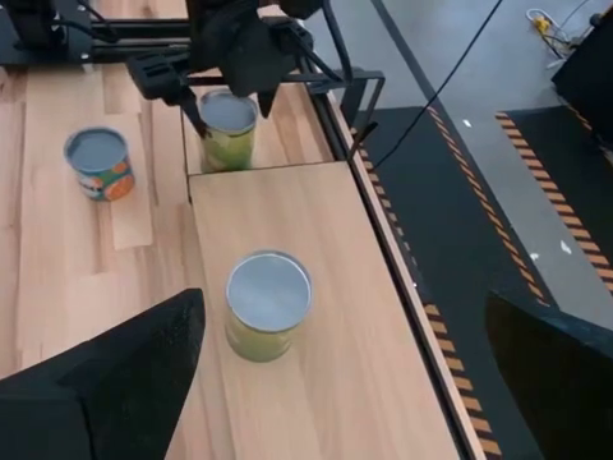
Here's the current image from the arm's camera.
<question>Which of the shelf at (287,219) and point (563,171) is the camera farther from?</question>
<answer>point (563,171)</answer>
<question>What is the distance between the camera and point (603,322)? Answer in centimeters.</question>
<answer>157.5 cm</answer>
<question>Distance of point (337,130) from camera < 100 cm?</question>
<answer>yes</answer>
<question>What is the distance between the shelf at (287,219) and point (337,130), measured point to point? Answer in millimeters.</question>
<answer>194 mm</answer>
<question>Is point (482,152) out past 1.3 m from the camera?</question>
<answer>yes</answer>
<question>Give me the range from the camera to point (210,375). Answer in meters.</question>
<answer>0.418 m</answer>
